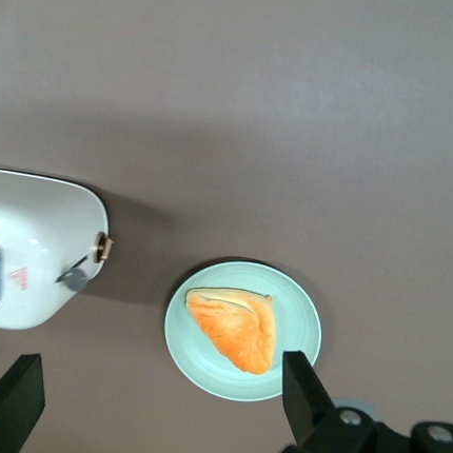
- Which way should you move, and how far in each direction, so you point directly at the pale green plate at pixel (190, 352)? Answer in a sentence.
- Lining the jaws up with the pale green plate at pixel (190, 352) requires a translation of 0.5 cm right and 19.3 cm down.
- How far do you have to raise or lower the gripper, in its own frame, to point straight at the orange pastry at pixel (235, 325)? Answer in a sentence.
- The gripper's vertical error to the orange pastry at pixel (235, 325), expressed in its own frame, is 13.0 cm down.
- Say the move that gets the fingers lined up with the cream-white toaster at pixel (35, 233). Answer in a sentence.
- Lining the jaws up with the cream-white toaster at pixel (35, 233) requires a translation of 14.1 cm left and 0.1 cm up.
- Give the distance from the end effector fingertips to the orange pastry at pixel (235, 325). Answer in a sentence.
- The orange pastry at pixel (235, 325) sits 35.6 cm from the gripper's fingertips.
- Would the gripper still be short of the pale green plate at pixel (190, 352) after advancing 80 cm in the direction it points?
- No.
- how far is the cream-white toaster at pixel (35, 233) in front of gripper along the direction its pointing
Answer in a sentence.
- The along-axis distance from the fingertips to the cream-white toaster at pixel (35, 233) works out to 23.1 cm.
